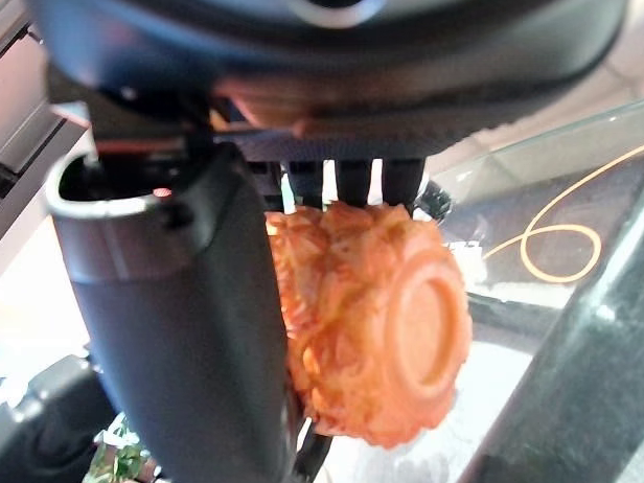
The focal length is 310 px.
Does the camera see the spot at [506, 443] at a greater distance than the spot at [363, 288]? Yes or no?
Yes
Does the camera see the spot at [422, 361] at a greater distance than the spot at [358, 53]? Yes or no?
Yes
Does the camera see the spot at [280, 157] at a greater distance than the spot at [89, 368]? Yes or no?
No
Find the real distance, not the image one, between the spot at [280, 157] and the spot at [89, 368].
About 5.9 inches
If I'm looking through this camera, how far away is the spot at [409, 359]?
About 3.6 inches
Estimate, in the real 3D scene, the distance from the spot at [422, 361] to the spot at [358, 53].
About 3.3 inches
